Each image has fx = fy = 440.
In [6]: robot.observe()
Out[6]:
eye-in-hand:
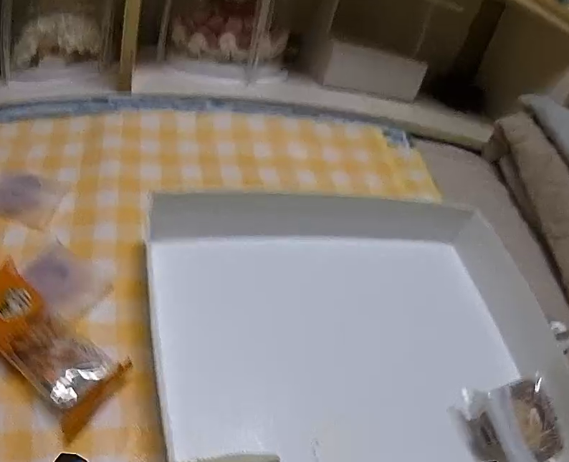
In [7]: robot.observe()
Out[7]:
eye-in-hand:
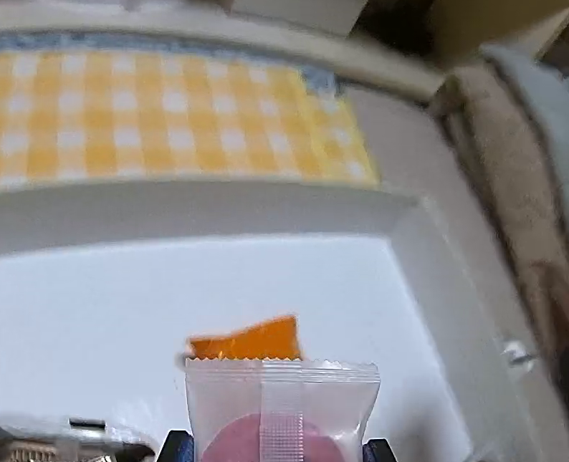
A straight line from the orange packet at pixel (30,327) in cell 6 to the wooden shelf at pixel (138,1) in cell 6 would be 38.0 centimeters long.
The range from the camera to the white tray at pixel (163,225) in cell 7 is 25.8 centimeters.
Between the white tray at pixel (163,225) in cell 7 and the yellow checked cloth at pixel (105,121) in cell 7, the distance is 10.5 centimeters.
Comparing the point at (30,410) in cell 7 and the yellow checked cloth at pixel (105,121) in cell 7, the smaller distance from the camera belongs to the point at (30,410) in cell 7.
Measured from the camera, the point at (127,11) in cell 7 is 41.1 centimeters away.
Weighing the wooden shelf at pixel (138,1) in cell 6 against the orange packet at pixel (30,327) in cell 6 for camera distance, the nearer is the orange packet.
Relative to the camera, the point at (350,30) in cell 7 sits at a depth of 55.1 centimeters.
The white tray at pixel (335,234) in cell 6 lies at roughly 44.7 centimeters from the camera.
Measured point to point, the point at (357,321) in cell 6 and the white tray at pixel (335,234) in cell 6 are 9.7 centimeters apart.
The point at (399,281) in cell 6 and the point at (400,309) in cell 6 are 3.6 centimeters apart.
